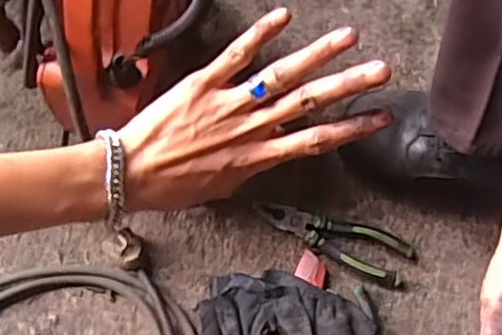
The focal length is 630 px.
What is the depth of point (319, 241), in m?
0.670
